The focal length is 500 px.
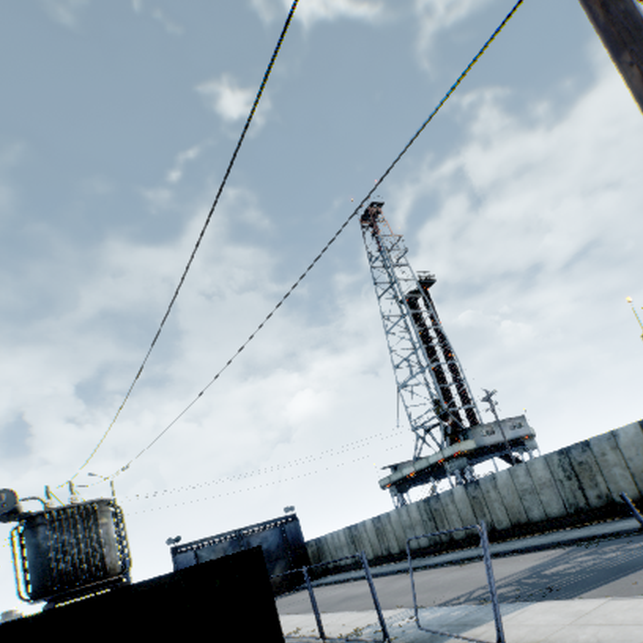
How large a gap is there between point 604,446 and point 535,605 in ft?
39.3

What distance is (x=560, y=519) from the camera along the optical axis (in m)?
21.3

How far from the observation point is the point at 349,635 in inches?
508

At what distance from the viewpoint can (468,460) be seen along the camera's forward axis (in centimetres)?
4051

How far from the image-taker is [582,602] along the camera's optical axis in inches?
353

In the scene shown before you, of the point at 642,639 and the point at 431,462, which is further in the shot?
the point at 431,462

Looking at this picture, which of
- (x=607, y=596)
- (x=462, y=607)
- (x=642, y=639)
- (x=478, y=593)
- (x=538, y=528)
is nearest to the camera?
(x=642, y=639)

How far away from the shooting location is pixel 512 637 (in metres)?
8.27

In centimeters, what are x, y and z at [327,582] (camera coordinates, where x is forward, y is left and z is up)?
(3568, -46, -1990)

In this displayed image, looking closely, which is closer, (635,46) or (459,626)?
(635,46)

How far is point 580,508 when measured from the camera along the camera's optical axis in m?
20.4

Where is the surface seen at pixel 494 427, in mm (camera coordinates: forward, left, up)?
(41639, -15056, -9459)

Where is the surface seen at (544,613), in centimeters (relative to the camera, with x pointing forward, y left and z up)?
(908, -452, -594)

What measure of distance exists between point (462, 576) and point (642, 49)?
2021cm

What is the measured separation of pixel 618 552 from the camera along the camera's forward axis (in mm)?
13418

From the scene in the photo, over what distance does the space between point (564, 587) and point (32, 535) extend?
1654cm

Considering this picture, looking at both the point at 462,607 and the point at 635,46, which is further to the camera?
the point at 462,607

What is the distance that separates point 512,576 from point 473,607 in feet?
14.5

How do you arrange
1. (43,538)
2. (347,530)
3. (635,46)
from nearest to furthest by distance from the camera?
(635,46) → (43,538) → (347,530)

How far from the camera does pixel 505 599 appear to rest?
1225 centimetres

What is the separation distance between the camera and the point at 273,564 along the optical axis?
41.6m

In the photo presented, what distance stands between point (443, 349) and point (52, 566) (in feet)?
130

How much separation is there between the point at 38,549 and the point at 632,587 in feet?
57.3
